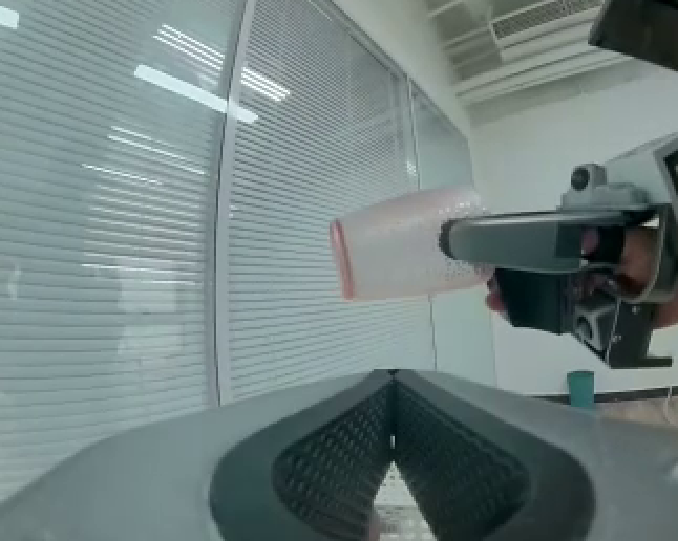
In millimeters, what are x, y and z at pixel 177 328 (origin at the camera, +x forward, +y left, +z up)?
(684, 353, -131)

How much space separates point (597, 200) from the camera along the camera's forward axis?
159 millimetres

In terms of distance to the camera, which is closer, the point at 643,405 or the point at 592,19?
the point at 592,19

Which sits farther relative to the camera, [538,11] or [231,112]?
[538,11]

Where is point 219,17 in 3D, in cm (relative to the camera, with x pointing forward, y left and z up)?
(76.8, 39.5, 73.6)

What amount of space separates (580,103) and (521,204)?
110.2 cm

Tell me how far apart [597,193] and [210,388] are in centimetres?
79.8

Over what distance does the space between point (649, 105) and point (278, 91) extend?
293.8 centimetres

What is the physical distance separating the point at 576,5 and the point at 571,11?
5.9 cm

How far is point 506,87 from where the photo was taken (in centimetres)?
219.6

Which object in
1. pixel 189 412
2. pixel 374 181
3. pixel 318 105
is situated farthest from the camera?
pixel 374 181

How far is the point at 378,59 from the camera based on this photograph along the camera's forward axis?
4.842 ft

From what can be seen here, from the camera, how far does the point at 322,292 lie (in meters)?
1.020

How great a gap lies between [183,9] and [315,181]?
66.4cm

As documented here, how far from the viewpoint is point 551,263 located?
147 mm

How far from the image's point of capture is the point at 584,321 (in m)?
0.173

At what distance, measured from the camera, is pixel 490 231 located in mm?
159

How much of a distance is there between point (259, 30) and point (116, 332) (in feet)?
3.193

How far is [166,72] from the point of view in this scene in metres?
0.668

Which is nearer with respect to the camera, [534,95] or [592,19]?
[592,19]

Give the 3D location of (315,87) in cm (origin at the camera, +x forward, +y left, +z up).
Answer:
(108.3, 10.8, 68.6)

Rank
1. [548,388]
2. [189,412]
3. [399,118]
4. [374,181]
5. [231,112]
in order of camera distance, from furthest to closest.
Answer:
1. [548,388]
2. [399,118]
3. [374,181]
4. [231,112]
5. [189,412]

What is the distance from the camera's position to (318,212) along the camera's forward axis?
3.411ft
